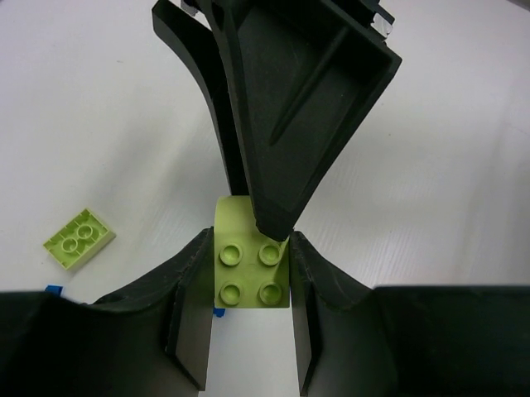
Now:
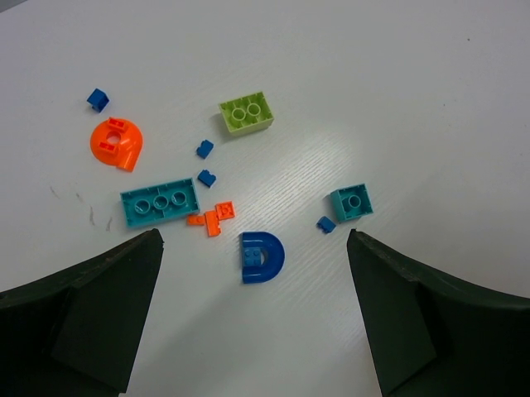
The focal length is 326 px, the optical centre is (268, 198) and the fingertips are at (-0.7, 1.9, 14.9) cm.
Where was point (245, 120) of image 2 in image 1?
[78, 247]
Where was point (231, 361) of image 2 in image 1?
out of view
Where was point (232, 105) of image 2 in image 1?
[59, 238]
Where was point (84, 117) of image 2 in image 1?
out of view
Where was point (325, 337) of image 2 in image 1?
out of view
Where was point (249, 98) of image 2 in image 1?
[76, 221]
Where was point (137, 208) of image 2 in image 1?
out of view
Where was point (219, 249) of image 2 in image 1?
out of view
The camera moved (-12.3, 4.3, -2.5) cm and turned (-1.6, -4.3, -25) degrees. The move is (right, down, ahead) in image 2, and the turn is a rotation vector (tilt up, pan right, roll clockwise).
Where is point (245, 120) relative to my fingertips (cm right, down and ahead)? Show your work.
In image 1: (78, 247)
Lens distortion: small
Corrected for the turn = (78, 247) rotated by (1.6, 4.3, 25) degrees = (108, 160)
Parallax in x = 108 - 245 = -137 px
Pixels from centre = 108 - 268 = -160 px
Depth = (focal length * move right - pixels from centre * move ahead) / parallax = (326 * (-12.3) - (-160) * (-2.5)) / (-137) = (-4009.8 - 400) / (-137) = -4409.8 / (-137) = 32.2 cm
Right of the camera = (x - centre x) * depth / focal length = (245 - 268) * 32.2 / 326 = -2.3 cm
Down from the camera = (y - centre y) * depth / focal length = (120 - 198) * 32.2 / 326 = -7.7 cm
From the fingertips = (right, down, depth) - fingertips = (-2.3, -7.7, 32.2) - (-0.7, 1.9, 14.9) = (-1.6, -9.6, 17.3) cm
Is that point where the fingertips would close? no
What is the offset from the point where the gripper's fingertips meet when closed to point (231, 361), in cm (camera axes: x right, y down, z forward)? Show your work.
In image 1: out of view, so can't triangulate
Depth ~ 29.5 cm
Right of the camera = (x - centre x) * depth / focal length = (231 - 268) * 29.5 / 326 = -3.3 cm
Down from the camera = (y - centre y) * depth / focal length = (361 - 198) * 29.5 / 326 = 14.8 cm
From the fingertips = (right, down, depth) - fingertips = (-3.3, 14.8, 29.5) - (-0.7, 1.9, 14.9) = (-2.6, 12.9, 14.6) cm
Is that point where the fingertips would close? no
